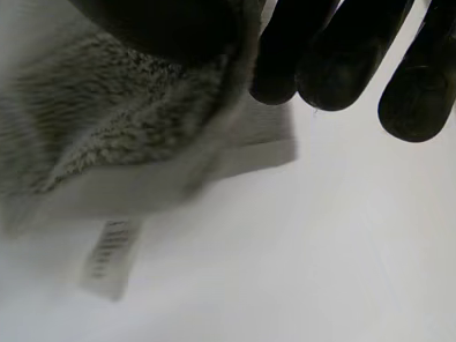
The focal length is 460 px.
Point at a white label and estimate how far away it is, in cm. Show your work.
Position in the image: (110, 258)
Endpoints: (92, 250), (133, 262)
Size in the image = sqrt((133 - 92)**2 + (262 - 250)**2) = 43 px
True size ~ 2.5 cm
Distance from the camera = focal length * true size / size in the image = 460 * 2.5 / 43 = 26.7 cm
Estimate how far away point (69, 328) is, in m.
0.247
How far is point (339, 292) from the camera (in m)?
0.387
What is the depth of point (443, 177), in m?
0.566
